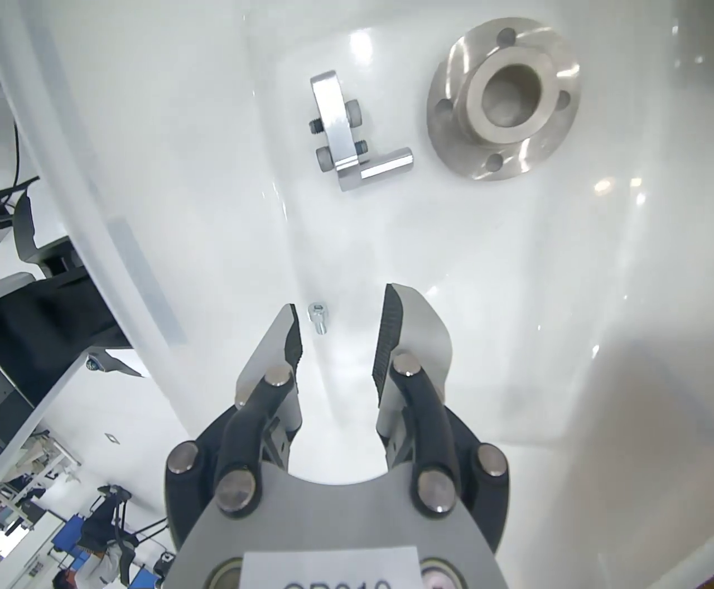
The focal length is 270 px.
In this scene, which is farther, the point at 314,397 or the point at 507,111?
the point at 314,397

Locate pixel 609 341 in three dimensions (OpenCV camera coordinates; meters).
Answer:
(0.146, 0.027, 0.141)

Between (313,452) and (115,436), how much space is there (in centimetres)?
180.9

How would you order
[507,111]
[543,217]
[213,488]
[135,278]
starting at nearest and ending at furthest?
[213,488] < [507,111] < [543,217] < [135,278]

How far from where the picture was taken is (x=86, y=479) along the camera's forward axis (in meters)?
1.83

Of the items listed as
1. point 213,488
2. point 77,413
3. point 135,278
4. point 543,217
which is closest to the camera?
point 213,488

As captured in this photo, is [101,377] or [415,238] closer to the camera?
[415,238]

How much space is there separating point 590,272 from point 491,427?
0.13 meters

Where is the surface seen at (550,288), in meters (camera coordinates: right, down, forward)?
(0.107, -0.002, 0.137)

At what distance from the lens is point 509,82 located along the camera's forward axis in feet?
0.31

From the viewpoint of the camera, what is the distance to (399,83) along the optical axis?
0.366 ft

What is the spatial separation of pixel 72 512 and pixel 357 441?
107.85 inches

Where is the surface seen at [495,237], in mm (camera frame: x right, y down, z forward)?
(74, -28, 132)

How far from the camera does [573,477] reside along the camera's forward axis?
19.5 cm

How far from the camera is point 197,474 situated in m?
0.06

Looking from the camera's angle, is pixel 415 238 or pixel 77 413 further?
pixel 77 413

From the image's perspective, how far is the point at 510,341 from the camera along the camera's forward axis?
0.16 metres

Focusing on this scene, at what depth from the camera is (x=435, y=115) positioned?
0.11 m

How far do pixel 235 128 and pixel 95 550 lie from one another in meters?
2.36

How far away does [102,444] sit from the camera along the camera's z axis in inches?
59.75

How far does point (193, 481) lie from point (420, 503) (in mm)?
52

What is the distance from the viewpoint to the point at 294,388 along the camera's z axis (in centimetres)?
8.4

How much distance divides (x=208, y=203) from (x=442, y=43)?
148 millimetres
